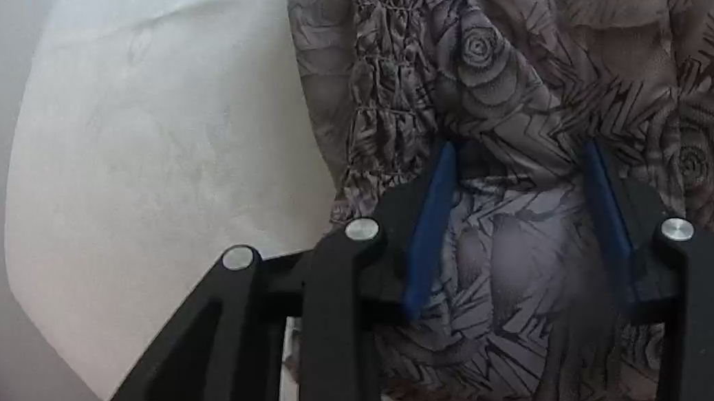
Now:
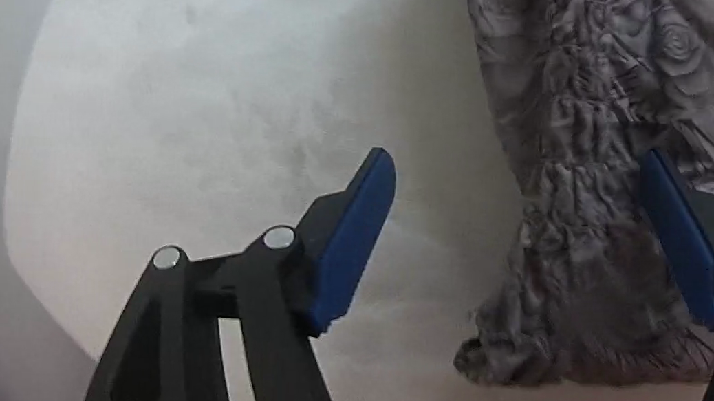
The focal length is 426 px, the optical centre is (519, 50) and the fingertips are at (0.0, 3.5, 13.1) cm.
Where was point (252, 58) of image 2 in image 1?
[169, 90]
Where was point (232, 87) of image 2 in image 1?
[157, 118]
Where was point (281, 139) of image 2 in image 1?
[188, 163]
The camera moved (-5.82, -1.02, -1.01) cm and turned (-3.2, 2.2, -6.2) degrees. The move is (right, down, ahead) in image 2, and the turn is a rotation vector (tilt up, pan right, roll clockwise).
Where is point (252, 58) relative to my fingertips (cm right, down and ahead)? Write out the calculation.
Same point in image 1: (169, 90)
Lens distortion: too large to triangulate
Estimated depth ≈ 15.3 cm
Right of the camera ≈ -11.2 cm
Down from the camera ≈ 0.3 cm
From the fingertips = (right, down, depth) − fingertips = (-11.2, 0.3, 15.3) − (0.0, 3.5, 13.1) = (-11.2, -3.2, 2.2) cm
Between the fingers? no
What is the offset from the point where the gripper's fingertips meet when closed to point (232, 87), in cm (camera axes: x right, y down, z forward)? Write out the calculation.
Same point in image 1: (157, 118)
Lens distortion: too large to triangulate
Estimated depth ≈ 14.8 cm
Right of the camera ≈ -12.0 cm
Down from the camera ≈ 1.6 cm
From the fingertips = (right, down, depth) − fingertips = (-12.0, 1.6, 14.8) − (0.0, 3.5, 13.1) = (-12.0, -1.9, 1.7) cm
Between the fingers? no
